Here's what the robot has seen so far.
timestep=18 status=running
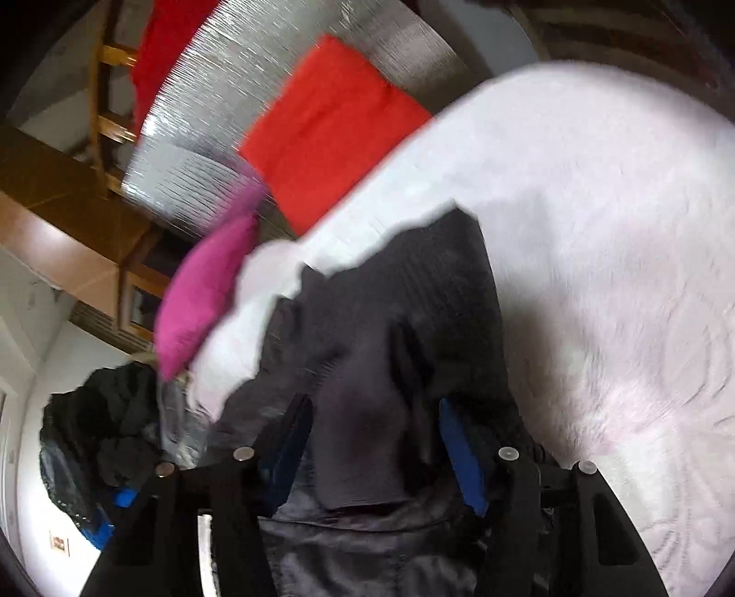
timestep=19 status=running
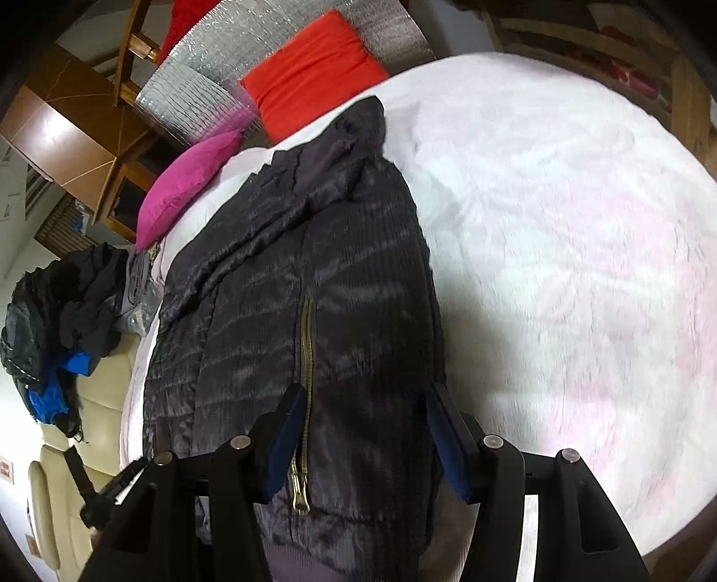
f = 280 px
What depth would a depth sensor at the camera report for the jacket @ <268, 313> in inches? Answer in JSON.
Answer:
{"estimate_in": 9.0}
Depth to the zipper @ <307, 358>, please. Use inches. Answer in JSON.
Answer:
{"estimate_in": 7.2}
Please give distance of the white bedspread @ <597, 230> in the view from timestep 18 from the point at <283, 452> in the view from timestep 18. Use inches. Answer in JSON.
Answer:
{"estimate_in": 8.0}
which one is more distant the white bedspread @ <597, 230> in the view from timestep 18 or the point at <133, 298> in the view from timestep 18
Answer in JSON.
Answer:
{"estimate": "point at <133, 298> in the view from timestep 18"}
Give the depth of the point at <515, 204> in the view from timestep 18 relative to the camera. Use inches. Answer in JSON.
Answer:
{"estimate_in": 7.4}
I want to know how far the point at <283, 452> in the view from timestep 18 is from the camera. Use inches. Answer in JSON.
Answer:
{"estimate_in": 3.2}
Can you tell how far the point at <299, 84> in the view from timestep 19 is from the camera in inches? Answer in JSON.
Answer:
{"estimate_in": 21.8}
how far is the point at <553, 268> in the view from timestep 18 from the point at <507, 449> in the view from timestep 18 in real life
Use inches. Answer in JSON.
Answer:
{"estimate_in": 4.9}
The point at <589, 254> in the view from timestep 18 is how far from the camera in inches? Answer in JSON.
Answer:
{"estimate_in": 5.1}
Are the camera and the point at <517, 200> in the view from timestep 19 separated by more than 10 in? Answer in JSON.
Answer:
{"estimate": false}
